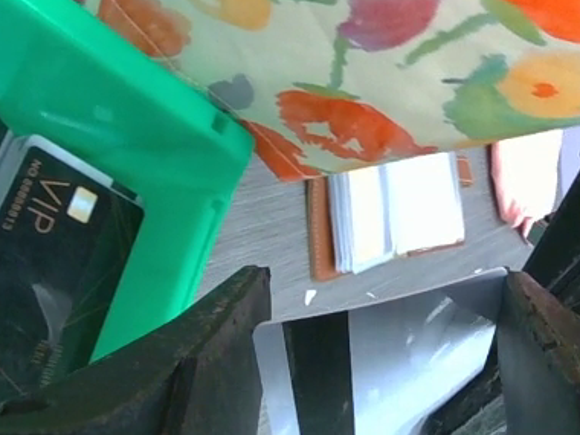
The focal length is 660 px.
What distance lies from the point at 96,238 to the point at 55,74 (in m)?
0.072

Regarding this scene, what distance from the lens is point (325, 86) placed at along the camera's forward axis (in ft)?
0.601

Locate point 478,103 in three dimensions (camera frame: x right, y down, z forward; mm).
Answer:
(47, -29, 160)

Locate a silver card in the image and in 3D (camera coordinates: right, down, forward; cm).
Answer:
(368, 403), at (1.8, 4.2, 14.8)

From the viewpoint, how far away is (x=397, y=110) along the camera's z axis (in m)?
0.178

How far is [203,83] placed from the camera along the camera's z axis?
0.209 meters

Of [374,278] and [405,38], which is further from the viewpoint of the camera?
[374,278]

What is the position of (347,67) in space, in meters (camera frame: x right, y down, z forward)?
(0.016, -0.040, 0.174)

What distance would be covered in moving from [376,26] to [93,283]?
0.480ft

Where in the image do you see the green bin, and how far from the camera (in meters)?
(48, 29), 0.175 meters

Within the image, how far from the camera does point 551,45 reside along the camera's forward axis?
135mm

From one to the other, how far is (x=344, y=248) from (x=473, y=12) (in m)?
0.249

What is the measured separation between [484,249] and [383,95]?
429 millimetres

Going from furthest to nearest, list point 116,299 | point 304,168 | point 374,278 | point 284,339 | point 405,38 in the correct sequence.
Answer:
point 374,278 → point 116,299 → point 304,168 → point 405,38 → point 284,339

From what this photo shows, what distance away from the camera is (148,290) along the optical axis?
0.253 meters

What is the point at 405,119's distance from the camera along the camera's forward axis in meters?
0.179

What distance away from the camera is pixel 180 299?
24.8 cm

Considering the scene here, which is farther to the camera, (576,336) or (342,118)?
(342,118)

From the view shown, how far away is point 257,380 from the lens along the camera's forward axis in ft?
0.433
